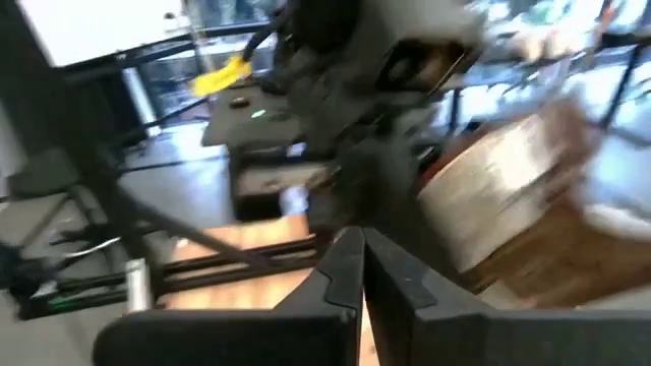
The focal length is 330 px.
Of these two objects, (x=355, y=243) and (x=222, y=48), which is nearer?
(x=355, y=243)

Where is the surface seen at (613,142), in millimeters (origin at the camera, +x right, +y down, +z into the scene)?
(2179, -322, 2526)

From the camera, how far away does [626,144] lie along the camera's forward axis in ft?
8.186

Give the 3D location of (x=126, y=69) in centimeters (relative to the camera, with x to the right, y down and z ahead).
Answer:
(-163.0, -90.9, 258.8)

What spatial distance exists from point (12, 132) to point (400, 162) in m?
2.918

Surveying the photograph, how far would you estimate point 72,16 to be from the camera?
212.2cm

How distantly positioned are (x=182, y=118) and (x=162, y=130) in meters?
0.225

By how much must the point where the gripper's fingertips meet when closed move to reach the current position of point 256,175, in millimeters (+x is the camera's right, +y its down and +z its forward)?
(-46, -23, 48)

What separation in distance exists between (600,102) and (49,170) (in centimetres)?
419.9

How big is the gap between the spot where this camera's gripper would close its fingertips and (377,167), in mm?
56

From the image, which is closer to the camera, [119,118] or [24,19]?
[24,19]

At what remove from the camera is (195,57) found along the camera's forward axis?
3019 millimetres

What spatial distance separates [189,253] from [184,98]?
274.5 centimetres

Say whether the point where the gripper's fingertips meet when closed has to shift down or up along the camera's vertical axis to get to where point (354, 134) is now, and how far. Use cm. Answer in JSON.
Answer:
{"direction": "up", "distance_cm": 4.3}

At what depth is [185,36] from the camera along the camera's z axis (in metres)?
2.814

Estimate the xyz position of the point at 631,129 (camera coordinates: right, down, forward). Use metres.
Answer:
(2.437, -0.447, 2.664)

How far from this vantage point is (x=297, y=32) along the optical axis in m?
0.201

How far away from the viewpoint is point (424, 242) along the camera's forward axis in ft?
0.491

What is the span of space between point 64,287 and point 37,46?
1.667ft

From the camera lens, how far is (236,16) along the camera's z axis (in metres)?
3.018

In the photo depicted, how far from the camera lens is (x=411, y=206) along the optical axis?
15.4 centimetres

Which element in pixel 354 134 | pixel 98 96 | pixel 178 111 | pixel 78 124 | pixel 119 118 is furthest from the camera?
pixel 178 111

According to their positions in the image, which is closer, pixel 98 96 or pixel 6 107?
pixel 6 107

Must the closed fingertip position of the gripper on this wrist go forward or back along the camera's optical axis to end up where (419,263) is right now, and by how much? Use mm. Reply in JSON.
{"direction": "back", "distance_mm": 32}

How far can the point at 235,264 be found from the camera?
2.367 ft

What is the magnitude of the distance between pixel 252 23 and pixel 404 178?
336.7 centimetres

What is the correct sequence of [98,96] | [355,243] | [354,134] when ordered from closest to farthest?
[355,243]
[354,134]
[98,96]
